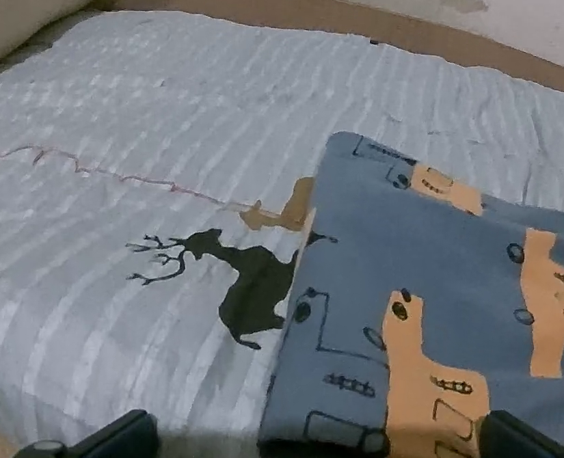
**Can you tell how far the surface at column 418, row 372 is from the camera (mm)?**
164 mm

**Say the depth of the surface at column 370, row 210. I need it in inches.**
8.7 in

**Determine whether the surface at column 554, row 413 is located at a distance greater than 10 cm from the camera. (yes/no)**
yes

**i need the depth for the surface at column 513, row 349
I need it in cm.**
17.4 cm

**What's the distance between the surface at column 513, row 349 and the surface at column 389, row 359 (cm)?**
5.1 cm

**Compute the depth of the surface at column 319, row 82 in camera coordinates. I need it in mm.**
466 mm

